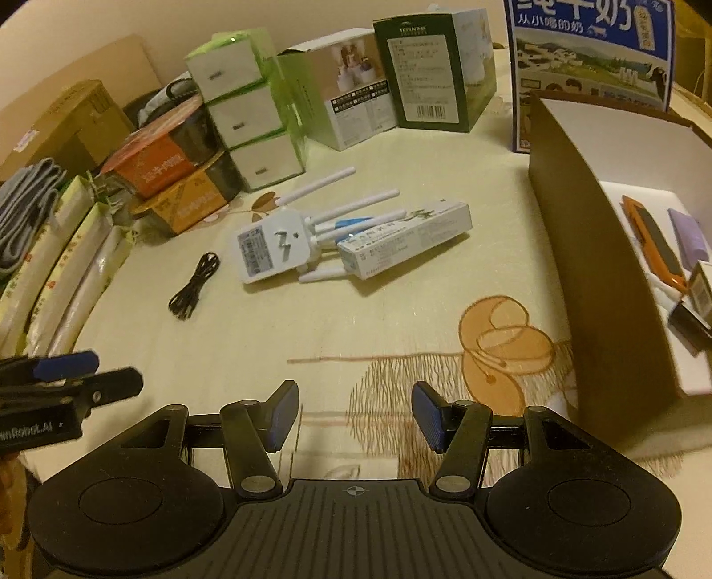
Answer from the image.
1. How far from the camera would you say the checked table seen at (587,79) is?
not in view
2. Is the table seen at (400,320) nearer the camera than point (132,301), or is it the reverse?
the table seen at (400,320)
3. Do you see a white plug-in router anywhere? (yes/no)
yes
4. Find a small white carton. Give the pixel, then the depth in cm.
(403,240), 28.1 cm
5. How far from the camera would you say point (459,246) is?
31.2 cm
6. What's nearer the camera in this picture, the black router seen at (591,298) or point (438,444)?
no black router visible
